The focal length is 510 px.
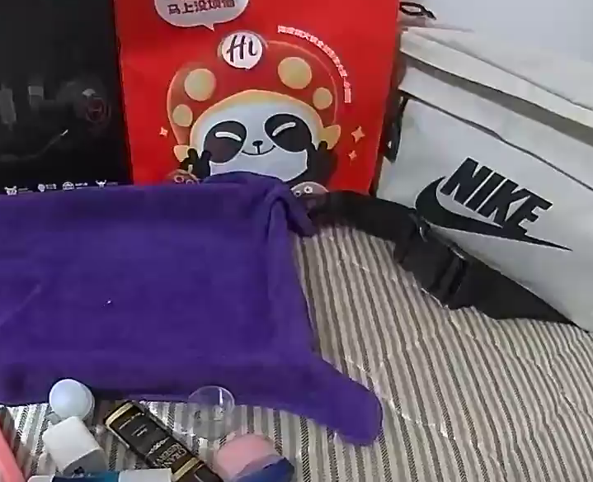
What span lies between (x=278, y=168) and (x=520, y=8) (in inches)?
13.89

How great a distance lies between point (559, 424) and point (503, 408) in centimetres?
4.8

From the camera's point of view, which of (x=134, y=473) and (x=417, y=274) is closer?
(x=134, y=473)

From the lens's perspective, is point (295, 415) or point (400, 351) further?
point (400, 351)

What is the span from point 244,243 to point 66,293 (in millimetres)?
152

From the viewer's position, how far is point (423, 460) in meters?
0.28

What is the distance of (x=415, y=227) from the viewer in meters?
0.42

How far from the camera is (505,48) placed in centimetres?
38.3

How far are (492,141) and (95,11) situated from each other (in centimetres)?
34.2

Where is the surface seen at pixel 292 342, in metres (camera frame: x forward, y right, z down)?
(0.295, -0.002, 0.059)

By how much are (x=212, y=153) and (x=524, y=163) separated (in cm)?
26.6

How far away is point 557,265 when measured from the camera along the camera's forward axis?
15.19 inches

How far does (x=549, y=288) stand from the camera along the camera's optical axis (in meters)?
0.40

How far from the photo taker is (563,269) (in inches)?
15.08

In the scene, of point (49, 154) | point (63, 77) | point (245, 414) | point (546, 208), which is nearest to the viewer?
point (245, 414)

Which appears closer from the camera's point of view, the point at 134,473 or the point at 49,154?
the point at 134,473

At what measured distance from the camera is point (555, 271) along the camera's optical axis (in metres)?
0.39

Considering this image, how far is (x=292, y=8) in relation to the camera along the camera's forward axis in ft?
1.29

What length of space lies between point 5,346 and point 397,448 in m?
0.27

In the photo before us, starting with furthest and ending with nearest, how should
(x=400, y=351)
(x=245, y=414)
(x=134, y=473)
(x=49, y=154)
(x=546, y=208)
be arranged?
(x=49, y=154) → (x=546, y=208) → (x=400, y=351) → (x=245, y=414) → (x=134, y=473)

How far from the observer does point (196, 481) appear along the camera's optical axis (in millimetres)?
240

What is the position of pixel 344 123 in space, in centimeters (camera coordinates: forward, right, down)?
(44.9, 4.5, -10.7)

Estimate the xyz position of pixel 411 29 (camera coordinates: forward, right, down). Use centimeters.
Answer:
(41.4, 10.5, -18.9)
